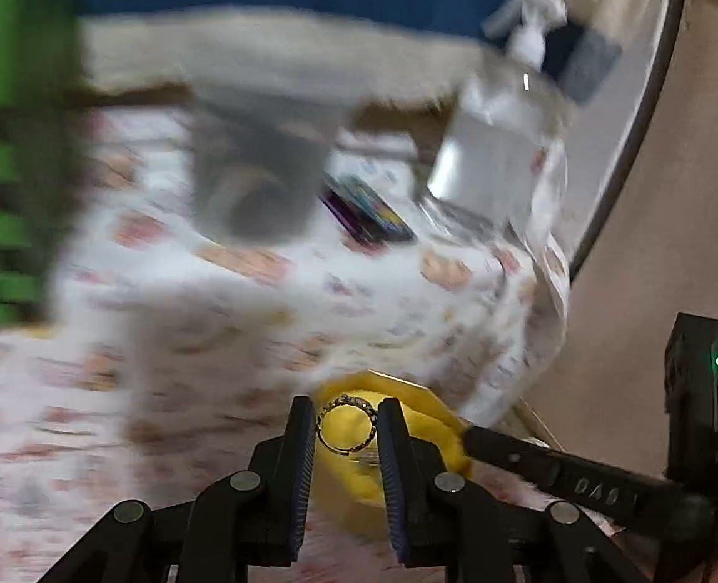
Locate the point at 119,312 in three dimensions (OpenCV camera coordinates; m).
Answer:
(-0.115, 0.009, 0.160)

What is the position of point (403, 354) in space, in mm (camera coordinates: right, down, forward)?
(34, 48, 286)

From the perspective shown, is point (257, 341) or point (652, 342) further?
point (652, 342)

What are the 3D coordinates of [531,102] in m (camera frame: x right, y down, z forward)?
(0.133, -0.145, 0.247)

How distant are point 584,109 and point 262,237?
327mm

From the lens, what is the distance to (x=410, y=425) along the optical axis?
278 millimetres

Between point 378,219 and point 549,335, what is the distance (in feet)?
0.71

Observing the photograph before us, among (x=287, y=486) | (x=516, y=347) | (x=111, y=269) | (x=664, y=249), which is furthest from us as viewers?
(x=516, y=347)

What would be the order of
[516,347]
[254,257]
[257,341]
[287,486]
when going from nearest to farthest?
[287,486] < [254,257] < [257,341] < [516,347]

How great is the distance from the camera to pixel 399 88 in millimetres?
232

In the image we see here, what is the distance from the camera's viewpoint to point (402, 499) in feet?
0.24

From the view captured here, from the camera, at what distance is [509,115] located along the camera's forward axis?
0.825 ft

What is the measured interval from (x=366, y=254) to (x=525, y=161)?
158 millimetres

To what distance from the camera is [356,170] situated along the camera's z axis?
302 millimetres

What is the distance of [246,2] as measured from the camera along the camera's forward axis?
18.0 cm

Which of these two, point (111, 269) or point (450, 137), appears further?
point (450, 137)

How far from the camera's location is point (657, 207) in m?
0.25

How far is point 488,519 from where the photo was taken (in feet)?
0.20

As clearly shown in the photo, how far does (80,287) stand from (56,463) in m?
0.15

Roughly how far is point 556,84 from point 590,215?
13.5cm

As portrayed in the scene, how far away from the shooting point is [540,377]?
1.205ft

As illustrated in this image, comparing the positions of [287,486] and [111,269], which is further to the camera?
[111,269]

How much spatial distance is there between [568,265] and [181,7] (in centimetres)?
38.4
